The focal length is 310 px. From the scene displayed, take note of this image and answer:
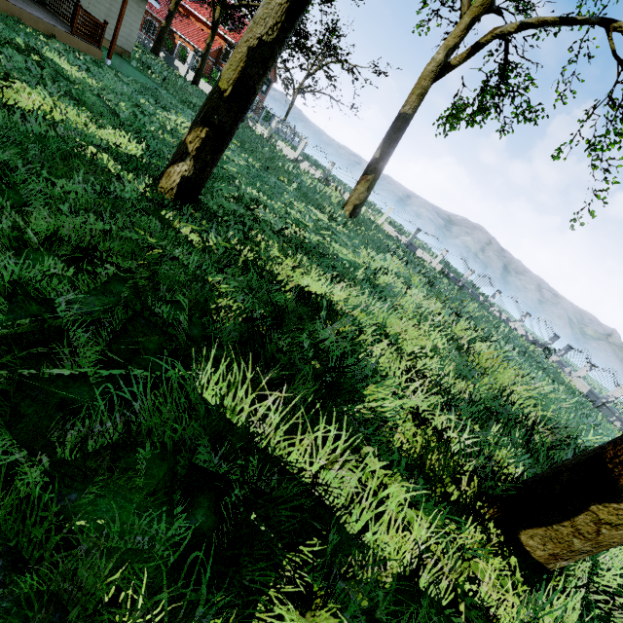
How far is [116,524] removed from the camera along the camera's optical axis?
1.95 meters

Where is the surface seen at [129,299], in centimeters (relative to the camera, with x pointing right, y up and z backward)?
(-212, 14, -363)

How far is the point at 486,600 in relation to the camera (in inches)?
127

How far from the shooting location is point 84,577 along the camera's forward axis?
1664 millimetres

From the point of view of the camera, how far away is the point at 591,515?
11.7 ft

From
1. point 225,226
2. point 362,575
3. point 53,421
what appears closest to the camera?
point 53,421

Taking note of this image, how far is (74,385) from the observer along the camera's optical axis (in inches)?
99.8

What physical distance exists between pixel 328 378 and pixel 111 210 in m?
4.22

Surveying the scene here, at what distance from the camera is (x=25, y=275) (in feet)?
9.93

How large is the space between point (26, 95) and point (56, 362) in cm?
627

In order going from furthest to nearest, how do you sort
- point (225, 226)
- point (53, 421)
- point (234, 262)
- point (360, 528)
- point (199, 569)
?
point (225, 226) → point (234, 262) → point (360, 528) → point (53, 421) → point (199, 569)

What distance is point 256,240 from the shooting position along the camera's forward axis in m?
7.41

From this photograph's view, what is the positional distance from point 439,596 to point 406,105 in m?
21.2

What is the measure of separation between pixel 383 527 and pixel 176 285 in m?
3.62

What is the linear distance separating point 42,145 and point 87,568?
6201 mm

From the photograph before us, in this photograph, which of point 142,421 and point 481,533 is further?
point 481,533

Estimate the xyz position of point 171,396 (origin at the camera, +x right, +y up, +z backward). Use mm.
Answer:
(-1274, -777, -2842)

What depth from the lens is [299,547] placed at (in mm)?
2564

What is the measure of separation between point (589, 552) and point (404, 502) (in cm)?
236

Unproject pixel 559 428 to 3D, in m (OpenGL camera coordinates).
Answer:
(6.15, -2.91, -7.73)

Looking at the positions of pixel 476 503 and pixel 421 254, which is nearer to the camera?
pixel 476 503

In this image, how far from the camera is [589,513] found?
3578 millimetres

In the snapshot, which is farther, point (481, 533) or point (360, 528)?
point (481, 533)
